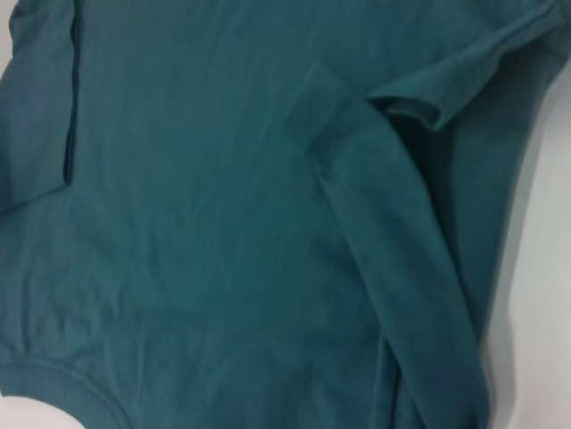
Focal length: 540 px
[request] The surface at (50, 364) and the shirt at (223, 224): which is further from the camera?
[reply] The surface at (50, 364).
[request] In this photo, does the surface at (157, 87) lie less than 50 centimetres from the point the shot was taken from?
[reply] Yep.
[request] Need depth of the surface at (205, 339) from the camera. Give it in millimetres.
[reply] 298 millimetres.
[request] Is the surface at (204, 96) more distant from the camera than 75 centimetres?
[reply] Nope.
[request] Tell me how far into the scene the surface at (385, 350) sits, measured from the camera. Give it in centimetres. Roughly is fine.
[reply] 24 centimetres.
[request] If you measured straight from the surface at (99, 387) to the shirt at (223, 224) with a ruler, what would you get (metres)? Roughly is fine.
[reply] 0.13 metres.
